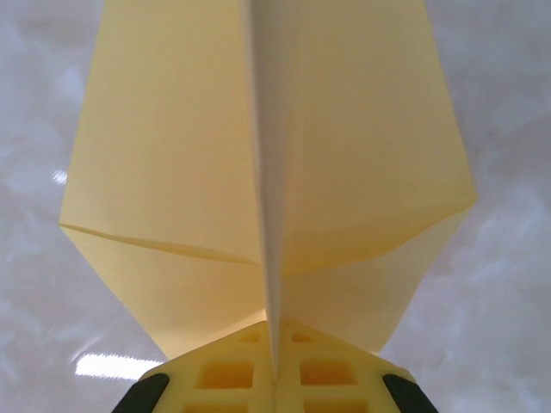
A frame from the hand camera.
Say which is more distant from the camera: the spot at [209, 256] or the spot at [480, 390].
Answer: The spot at [480, 390].
Tell me how far into the scene the spot at [72, 233] sits, measured from the camera.
Answer: 13.9 cm.
Depth estimate for the spot at [28, 39], please.
Answer: 12.8 cm.
Is the spot at [290, 293] at less than 7.7 cm from the camera?
Answer: No.
